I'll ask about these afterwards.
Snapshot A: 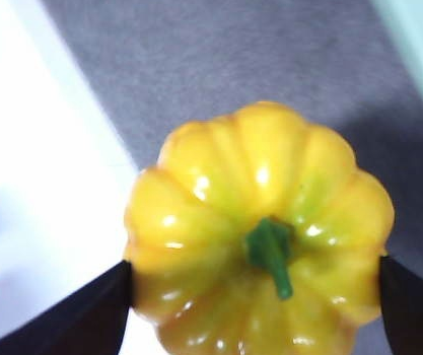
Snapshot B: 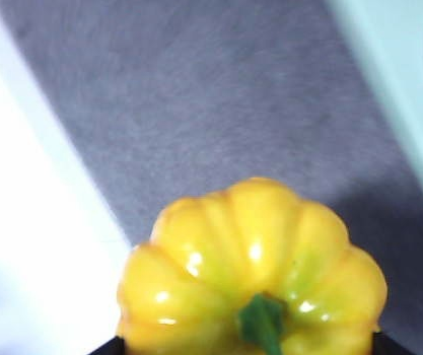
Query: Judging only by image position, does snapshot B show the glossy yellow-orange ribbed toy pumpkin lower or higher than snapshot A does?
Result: lower
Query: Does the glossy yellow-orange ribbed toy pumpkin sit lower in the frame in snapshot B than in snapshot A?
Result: yes
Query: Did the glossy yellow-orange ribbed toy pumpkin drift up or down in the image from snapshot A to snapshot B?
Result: down
